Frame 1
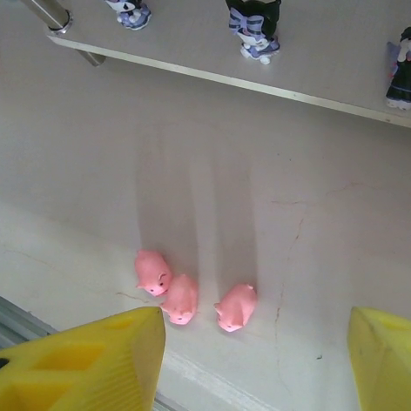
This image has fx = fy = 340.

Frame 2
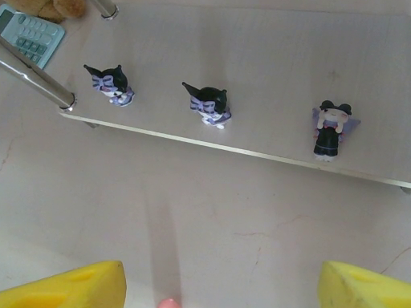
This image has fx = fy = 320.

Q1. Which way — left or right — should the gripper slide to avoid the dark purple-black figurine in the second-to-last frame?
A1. right

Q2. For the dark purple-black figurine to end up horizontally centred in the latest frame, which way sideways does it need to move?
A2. left

